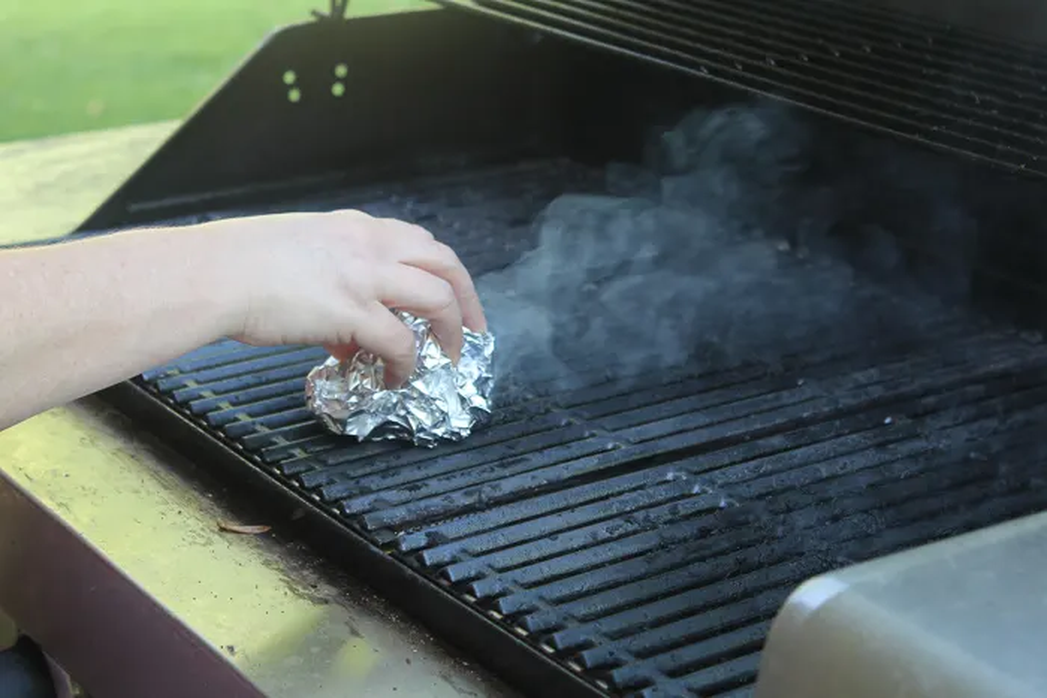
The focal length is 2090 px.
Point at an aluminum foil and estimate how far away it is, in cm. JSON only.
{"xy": [412, 402], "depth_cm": 104.6}
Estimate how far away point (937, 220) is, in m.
1.314
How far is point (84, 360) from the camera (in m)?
0.893
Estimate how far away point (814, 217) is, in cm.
140.0
